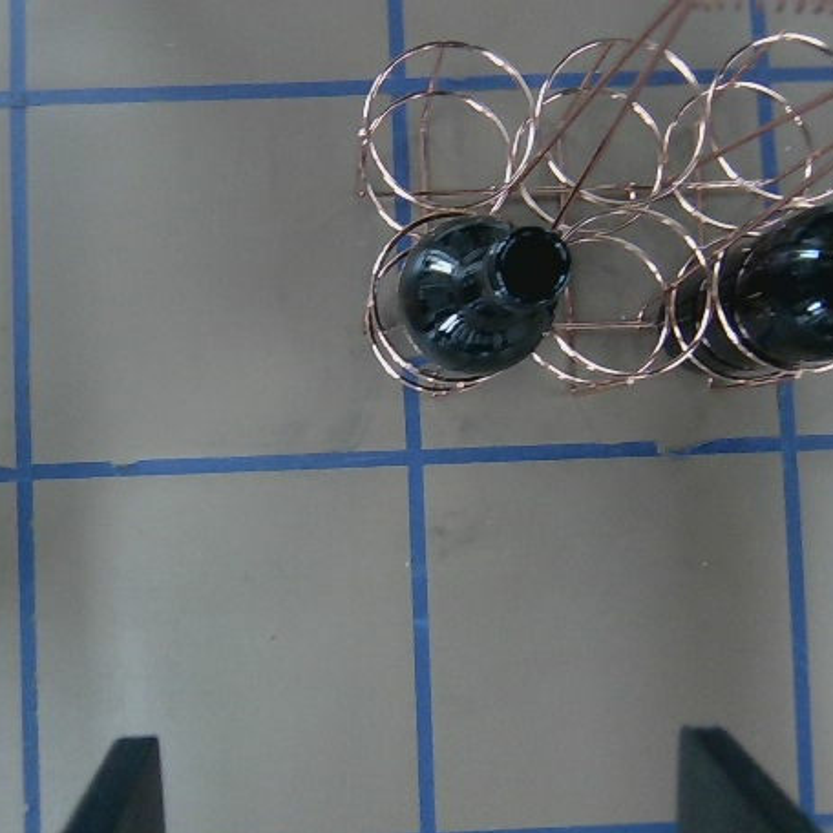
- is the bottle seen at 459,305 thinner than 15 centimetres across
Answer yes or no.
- Yes.
